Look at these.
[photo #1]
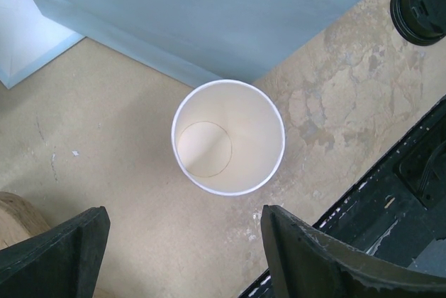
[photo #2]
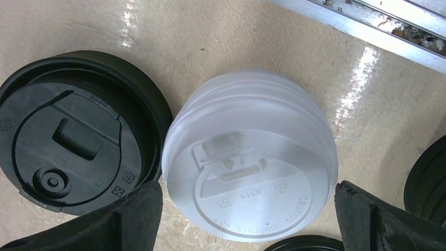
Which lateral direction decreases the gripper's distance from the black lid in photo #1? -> Right.
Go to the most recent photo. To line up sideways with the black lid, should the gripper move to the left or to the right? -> Left.
